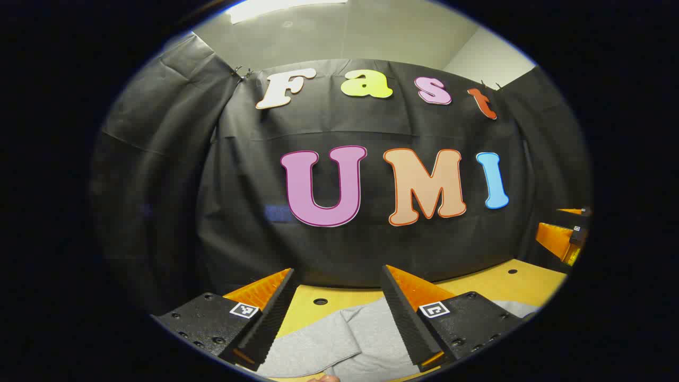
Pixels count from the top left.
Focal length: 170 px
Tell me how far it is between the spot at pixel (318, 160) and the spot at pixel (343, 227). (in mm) Approx. 291 mm.
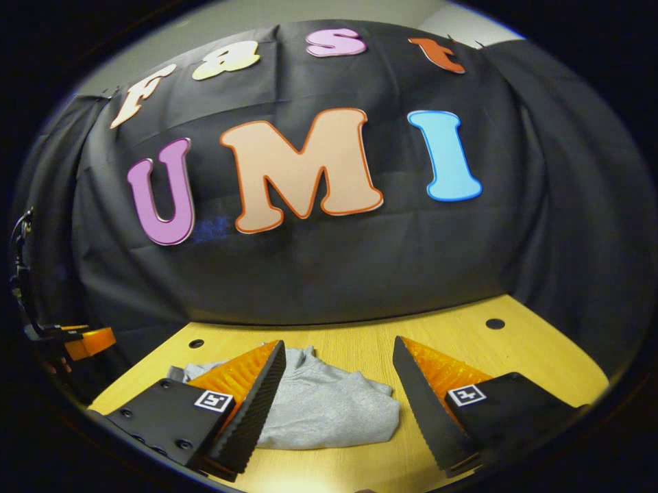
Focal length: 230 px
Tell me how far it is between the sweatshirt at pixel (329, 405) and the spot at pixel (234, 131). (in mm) Approx. 691 mm.
